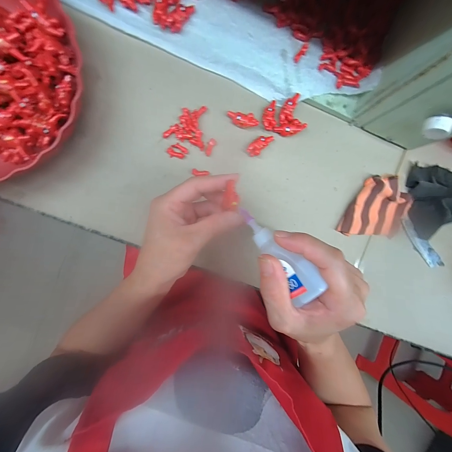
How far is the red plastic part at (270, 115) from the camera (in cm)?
29.1
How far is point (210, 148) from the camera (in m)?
0.289
